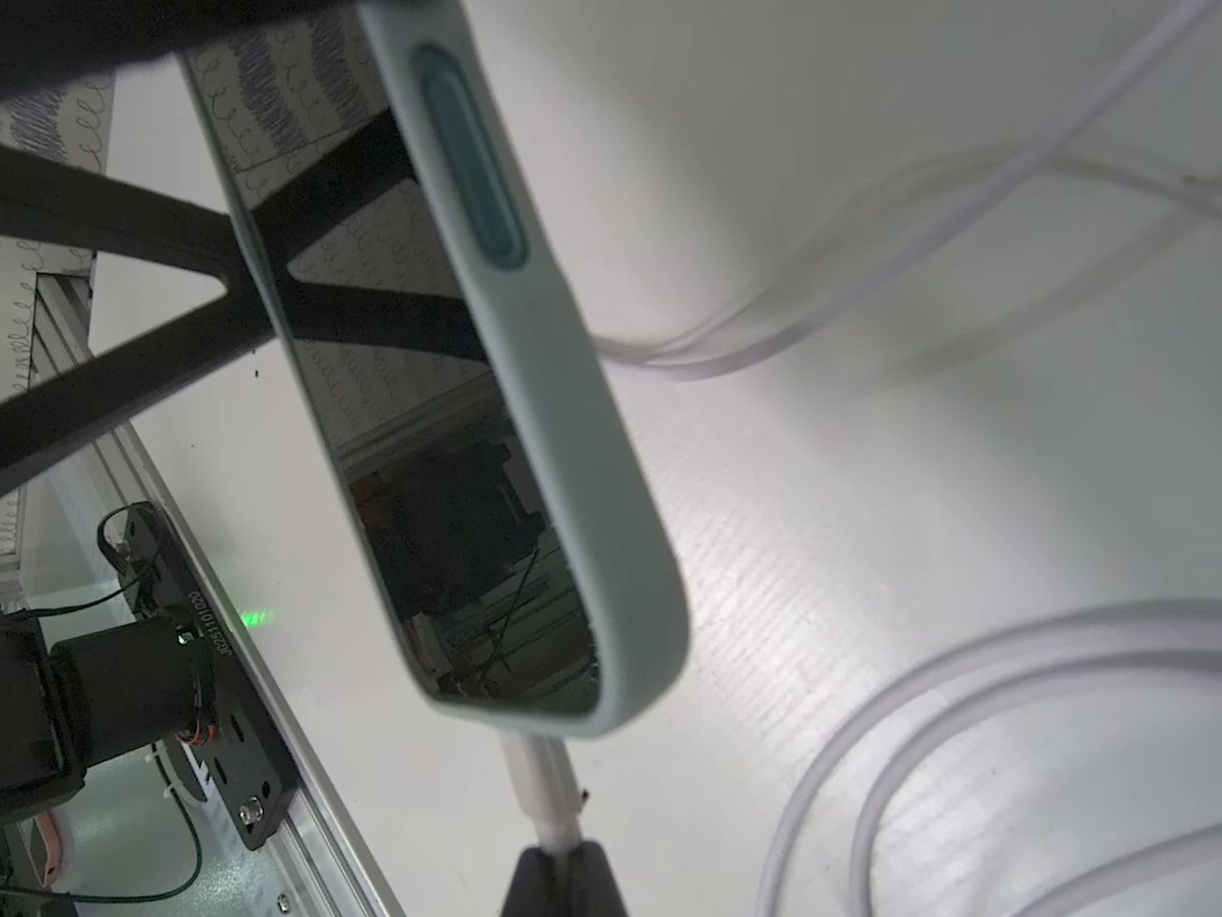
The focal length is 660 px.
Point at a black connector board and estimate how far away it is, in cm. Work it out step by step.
Position in the image: (244, 757)
Opposite edges: (134, 505), (274, 830)
Span in the image = sqrt((274 - 134)^2 + (830 - 505)^2) = 354 px
Actual span: about 19.8 cm
Distance from the camera = focal length * actual span / span in the image = 660 * 19.8 / 354 = 36.9 cm
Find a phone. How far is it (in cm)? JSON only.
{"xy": [461, 260], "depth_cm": 6.3}
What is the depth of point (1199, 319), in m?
0.115
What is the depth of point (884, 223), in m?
0.143
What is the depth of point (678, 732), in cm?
19.2
